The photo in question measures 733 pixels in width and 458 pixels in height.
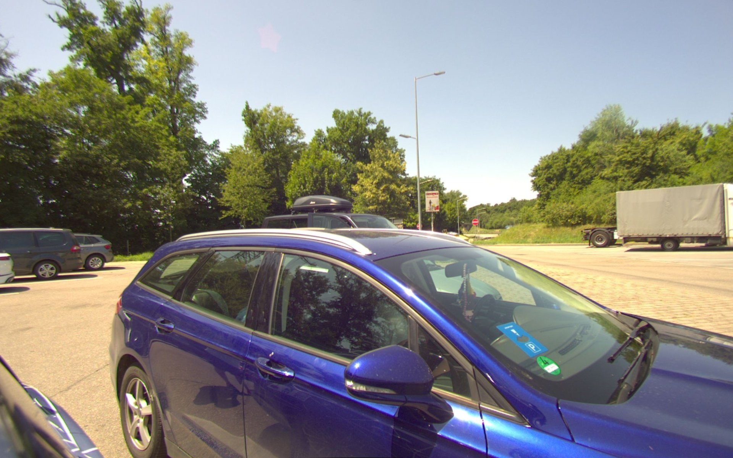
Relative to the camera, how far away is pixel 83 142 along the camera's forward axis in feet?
84.2

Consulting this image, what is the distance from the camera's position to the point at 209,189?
36.7 m

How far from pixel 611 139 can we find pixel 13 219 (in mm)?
52636

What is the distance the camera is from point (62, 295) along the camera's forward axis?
9.56 meters

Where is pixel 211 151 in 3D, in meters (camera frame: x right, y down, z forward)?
(-16.85, -8.35, 43.04)

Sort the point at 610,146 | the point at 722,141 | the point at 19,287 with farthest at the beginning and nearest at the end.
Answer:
the point at 610,146 > the point at 722,141 > the point at 19,287

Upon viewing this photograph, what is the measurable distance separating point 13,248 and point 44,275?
46.8 inches

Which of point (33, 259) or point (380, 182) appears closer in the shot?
point (33, 259)

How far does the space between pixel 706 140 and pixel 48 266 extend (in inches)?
2141

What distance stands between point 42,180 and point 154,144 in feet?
33.0

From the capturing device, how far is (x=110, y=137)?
100 feet

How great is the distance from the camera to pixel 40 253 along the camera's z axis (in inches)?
495

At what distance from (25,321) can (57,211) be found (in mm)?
22258

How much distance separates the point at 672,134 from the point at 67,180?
2132 inches

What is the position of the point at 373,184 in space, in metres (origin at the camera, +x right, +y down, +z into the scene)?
(0.83, -2.66, 24.38)

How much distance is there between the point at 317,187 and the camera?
3434 cm

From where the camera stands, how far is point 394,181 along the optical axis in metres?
24.6

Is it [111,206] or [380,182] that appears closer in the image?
[380,182]

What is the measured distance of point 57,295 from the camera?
9.42 metres

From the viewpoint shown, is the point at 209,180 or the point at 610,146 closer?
the point at 209,180

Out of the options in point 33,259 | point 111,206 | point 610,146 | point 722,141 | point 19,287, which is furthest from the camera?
point 610,146

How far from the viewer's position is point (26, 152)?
25.6 metres

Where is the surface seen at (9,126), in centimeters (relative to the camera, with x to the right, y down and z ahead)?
(-2003, -561, 2170)
